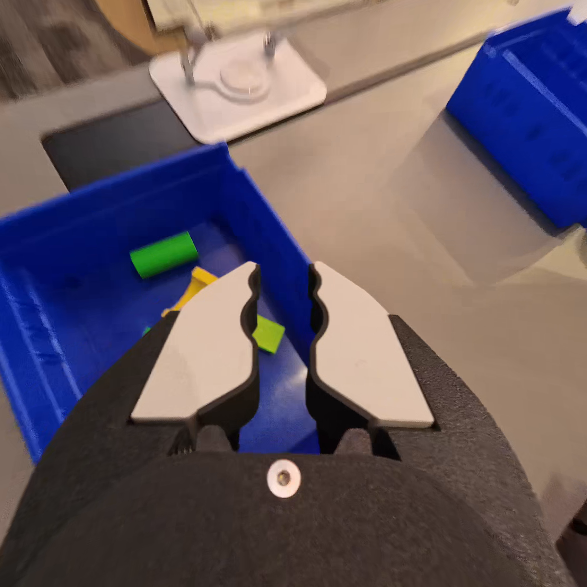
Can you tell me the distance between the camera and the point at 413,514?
4.7cm

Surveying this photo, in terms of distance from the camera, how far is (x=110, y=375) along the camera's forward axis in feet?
0.234

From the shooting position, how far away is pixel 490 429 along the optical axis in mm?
64

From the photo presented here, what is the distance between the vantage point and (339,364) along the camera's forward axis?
78mm

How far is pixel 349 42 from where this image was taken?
0.474 meters

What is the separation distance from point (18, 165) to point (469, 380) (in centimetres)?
58.0

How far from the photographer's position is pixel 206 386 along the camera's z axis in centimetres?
7.0

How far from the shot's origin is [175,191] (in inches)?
10.34

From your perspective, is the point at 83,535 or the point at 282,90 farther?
the point at 282,90

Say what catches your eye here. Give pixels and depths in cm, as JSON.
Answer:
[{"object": "smooth blue bins", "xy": [105, 202], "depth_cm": 22.9}]

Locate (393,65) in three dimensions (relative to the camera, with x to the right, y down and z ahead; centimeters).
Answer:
(17.3, -39.9, 47.5)

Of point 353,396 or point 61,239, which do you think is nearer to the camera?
point 353,396

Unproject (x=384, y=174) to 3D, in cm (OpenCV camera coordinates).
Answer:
(12.9, -17.3, 40.0)

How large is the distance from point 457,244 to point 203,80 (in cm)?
42.5

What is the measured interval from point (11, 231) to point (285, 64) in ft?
1.425

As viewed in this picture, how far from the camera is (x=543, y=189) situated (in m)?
0.413

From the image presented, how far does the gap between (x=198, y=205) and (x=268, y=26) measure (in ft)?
0.598

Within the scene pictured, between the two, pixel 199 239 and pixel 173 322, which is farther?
pixel 199 239
